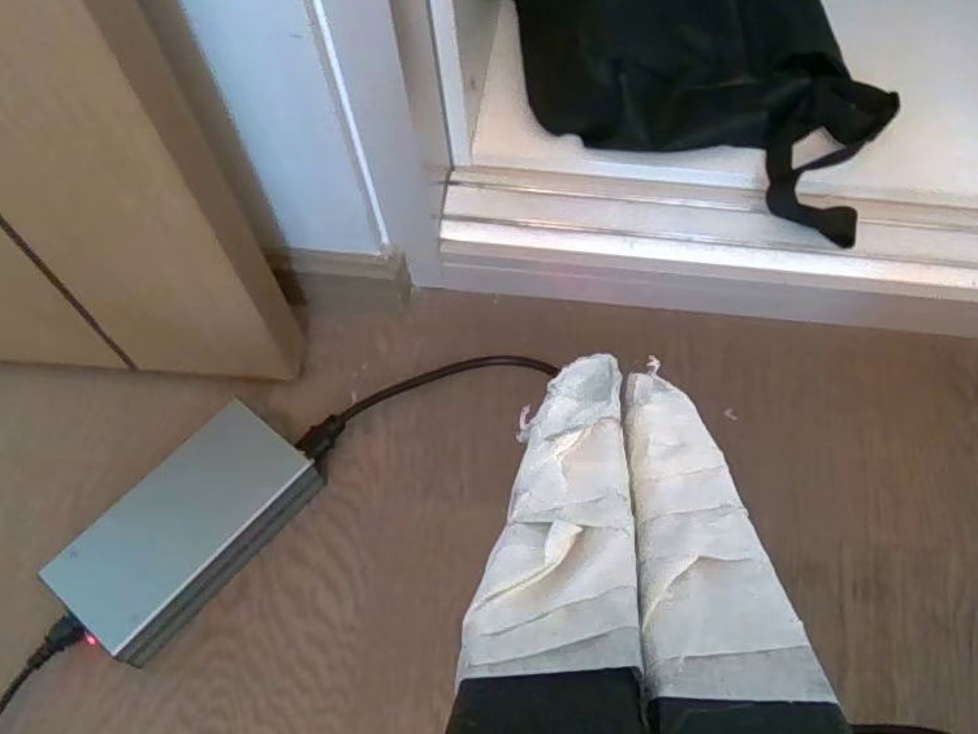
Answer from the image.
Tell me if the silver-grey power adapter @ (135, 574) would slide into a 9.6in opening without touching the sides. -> yes
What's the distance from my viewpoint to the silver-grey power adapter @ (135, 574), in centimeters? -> Depth: 69.0cm.
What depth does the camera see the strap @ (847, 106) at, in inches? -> Depth: 31.6in.
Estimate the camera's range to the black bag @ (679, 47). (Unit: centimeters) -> Its depth is about 81.3cm.
